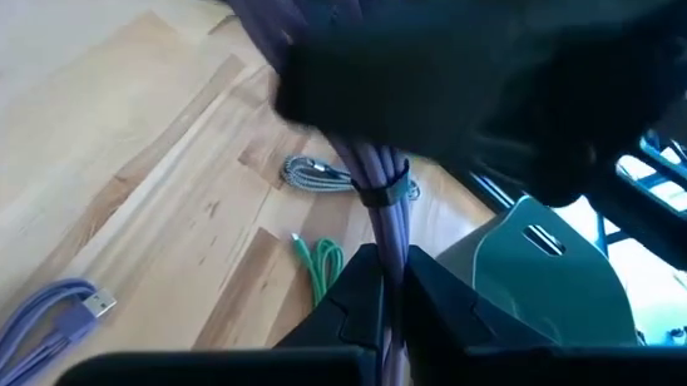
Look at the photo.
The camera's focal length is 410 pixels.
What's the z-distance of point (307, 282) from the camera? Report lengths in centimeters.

33.1

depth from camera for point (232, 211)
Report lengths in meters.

0.318

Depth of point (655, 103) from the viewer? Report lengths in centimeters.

7.9

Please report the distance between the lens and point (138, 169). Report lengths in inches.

11.3

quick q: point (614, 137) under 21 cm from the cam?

Yes.

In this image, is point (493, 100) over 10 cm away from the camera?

No.

